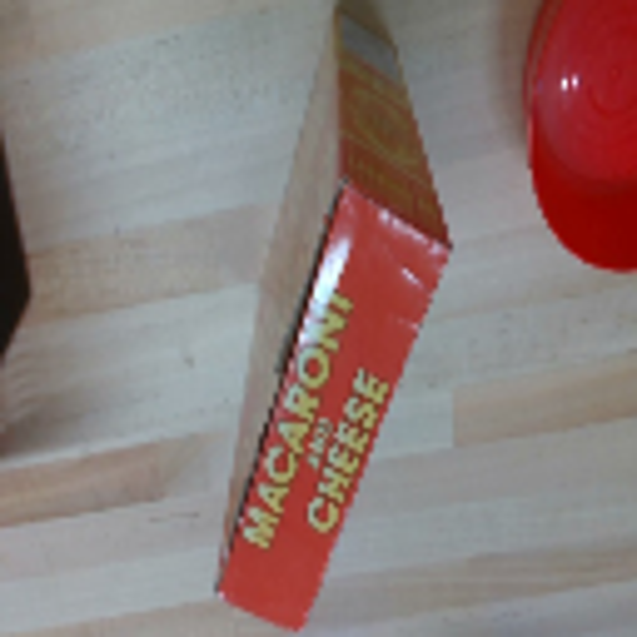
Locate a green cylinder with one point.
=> No green cylinder in this image.
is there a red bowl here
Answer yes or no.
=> Yes.
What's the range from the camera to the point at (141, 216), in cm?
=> 31.6
